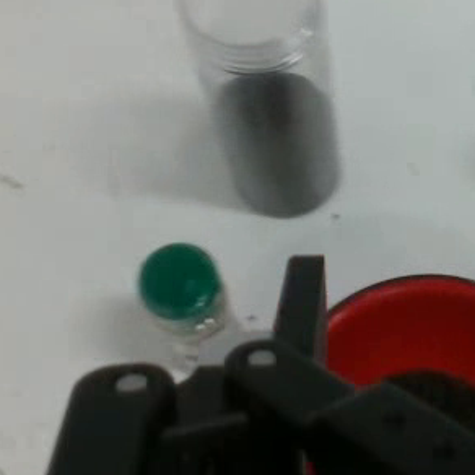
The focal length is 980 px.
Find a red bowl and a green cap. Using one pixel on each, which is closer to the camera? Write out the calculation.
Red bowl: at (454, 326), depth ≈ 50.8 cm
Green cap: at (179, 285), depth ≈ 44.5 cm
Comparison: 44.5 < 50.8
Closer to the camera: green cap
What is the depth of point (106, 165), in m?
0.589
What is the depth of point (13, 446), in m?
0.518
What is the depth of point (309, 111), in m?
0.477
